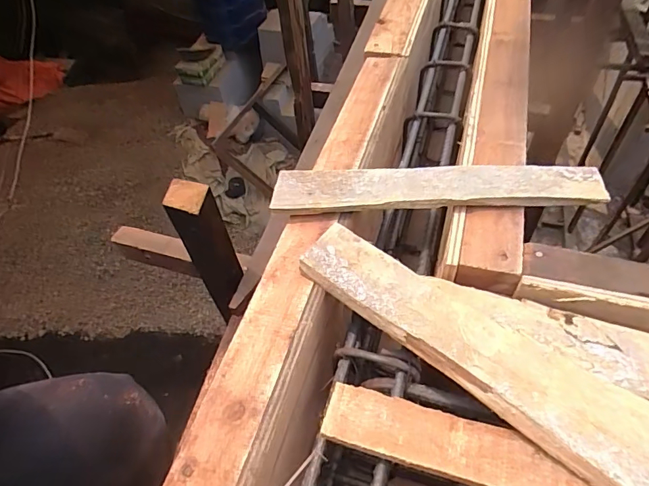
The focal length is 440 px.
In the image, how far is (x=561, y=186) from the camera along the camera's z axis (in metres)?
0.461

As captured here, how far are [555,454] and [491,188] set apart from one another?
256 millimetres

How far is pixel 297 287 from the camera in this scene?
0.428 m

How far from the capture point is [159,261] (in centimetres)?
101.3

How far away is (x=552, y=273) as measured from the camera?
1.366 ft

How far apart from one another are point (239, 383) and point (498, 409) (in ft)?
0.695

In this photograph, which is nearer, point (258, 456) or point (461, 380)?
point (258, 456)

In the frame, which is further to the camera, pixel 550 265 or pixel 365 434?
pixel 550 265

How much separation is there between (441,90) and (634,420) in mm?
1105

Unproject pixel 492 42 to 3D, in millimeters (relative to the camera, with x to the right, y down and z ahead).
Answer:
(259, -310, 680)

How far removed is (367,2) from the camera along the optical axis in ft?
5.319

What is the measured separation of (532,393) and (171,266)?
0.833 m

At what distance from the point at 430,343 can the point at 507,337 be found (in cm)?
6.7

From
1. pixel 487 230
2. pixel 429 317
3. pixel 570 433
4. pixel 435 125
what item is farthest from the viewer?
pixel 435 125

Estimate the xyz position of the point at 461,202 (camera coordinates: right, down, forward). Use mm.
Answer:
(145, -43, 463)

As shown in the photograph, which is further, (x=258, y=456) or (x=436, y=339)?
(x=436, y=339)

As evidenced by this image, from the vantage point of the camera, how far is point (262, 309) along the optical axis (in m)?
0.414

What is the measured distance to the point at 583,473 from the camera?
323 mm

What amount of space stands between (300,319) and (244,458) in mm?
123

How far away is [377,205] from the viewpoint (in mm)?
465

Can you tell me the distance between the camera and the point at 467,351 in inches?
14.48

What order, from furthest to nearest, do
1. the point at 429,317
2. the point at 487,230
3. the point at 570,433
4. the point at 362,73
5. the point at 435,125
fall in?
the point at 435,125, the point at 362,73, the point at 487,230, the point at 429,317, the point at 570,433

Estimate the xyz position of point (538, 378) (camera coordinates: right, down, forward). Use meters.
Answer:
(0.172, 0.109, 0.354)
